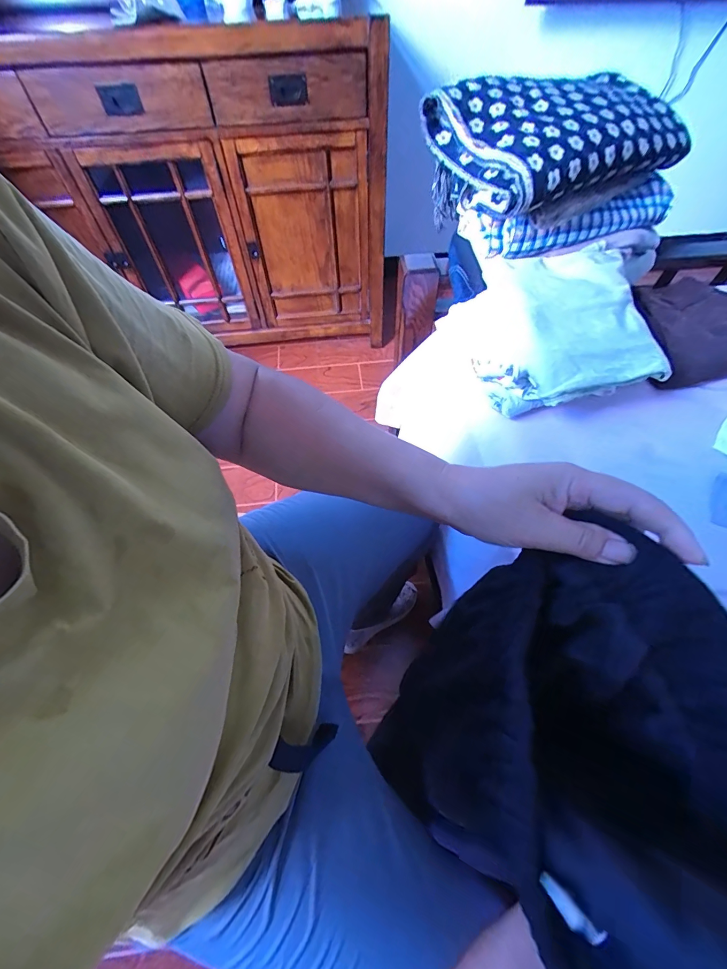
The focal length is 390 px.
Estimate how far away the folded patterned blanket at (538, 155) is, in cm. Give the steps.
Endpoints: (438, 163), (654, 95)
Real span ~ 32.5 cm
Span in pixels = sqrt((654 - 438)**2 + (163 - 95)**2) = 226 px
Depth = focal length * real span / span in pixels = 390 * 32.5 / 226 = 56.1 cm
